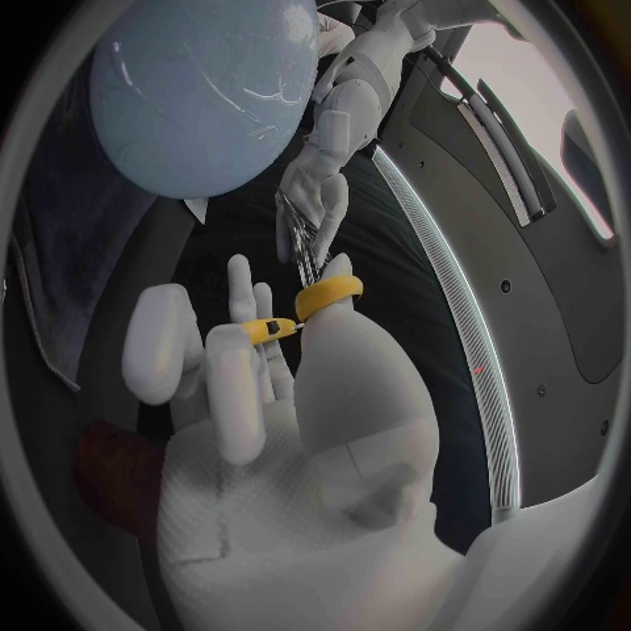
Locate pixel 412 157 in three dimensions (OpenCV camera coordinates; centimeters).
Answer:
(115.2, -143.8, 151.5)

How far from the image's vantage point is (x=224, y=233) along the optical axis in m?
0.729

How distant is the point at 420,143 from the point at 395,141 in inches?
18.39

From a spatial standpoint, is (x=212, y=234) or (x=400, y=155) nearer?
(x=212, y=234)

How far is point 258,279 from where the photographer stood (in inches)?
27.44

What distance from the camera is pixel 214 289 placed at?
2.030ft

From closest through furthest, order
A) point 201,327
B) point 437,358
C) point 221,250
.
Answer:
point 201,327, point 221,250, point 437,358

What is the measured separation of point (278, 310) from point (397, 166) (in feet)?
7.091

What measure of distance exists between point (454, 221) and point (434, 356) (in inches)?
39.69

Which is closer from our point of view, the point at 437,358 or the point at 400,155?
the point at 437,358

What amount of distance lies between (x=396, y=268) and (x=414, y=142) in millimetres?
1471

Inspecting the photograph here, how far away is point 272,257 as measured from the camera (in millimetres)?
766

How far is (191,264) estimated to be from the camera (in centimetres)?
62.0

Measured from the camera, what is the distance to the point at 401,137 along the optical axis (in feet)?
5.291

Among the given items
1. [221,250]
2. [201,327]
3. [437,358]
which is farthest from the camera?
[437,358]

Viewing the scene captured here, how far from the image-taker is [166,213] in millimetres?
208

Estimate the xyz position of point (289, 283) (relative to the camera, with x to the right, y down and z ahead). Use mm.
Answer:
(-89, -109, 748)

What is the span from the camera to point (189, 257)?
63.1 centimetres

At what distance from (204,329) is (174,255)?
0.334 meters

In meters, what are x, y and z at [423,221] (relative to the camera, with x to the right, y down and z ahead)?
(1.104, -0.731, 1.432)

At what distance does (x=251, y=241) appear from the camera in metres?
0.761

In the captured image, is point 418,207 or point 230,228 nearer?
point 230,228

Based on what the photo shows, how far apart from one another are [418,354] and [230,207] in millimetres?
1210
